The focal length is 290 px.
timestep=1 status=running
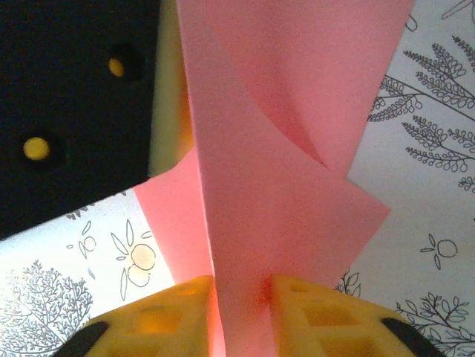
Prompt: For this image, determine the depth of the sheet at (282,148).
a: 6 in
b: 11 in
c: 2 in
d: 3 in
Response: d

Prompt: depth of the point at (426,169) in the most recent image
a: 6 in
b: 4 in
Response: b

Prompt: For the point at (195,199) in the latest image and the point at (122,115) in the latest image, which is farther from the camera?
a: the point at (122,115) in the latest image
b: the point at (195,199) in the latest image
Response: b

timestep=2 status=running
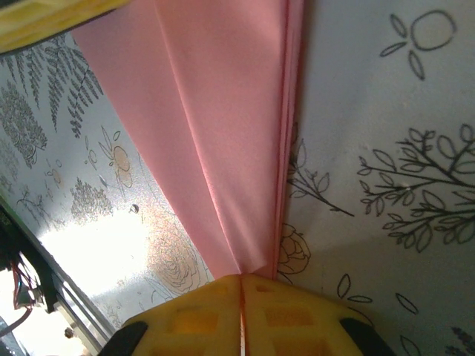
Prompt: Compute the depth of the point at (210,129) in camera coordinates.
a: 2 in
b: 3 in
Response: b

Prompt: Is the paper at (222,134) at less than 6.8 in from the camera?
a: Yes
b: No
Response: a

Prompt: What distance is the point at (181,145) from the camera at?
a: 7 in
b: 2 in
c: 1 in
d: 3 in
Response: d

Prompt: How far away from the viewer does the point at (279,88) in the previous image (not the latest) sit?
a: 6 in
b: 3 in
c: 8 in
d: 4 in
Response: d

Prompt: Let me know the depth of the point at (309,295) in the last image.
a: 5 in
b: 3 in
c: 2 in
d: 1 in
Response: b

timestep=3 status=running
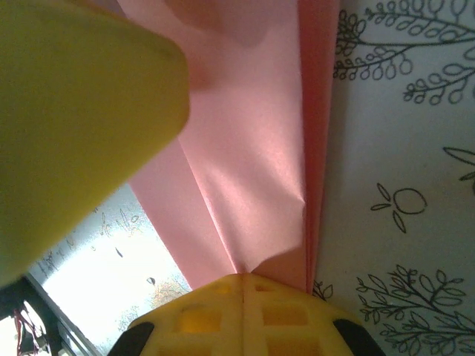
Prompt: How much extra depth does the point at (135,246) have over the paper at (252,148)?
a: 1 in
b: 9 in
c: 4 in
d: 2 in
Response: d

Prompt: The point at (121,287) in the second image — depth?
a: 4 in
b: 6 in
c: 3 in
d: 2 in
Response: b

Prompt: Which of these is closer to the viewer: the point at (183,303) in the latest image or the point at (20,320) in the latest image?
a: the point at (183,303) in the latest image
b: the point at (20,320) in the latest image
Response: a

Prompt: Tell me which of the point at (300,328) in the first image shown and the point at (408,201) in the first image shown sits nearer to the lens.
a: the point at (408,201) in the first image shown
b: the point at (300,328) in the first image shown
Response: b

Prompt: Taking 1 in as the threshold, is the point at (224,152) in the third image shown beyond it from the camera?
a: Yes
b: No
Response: a

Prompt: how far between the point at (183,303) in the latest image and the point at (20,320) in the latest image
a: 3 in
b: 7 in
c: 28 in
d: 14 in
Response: d

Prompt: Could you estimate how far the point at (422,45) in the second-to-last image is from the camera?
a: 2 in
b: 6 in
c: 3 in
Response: a

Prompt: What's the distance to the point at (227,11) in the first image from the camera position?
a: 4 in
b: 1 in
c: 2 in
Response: a

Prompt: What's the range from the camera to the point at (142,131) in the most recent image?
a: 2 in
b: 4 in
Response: a

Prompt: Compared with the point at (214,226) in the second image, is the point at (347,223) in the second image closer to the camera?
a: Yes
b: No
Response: a

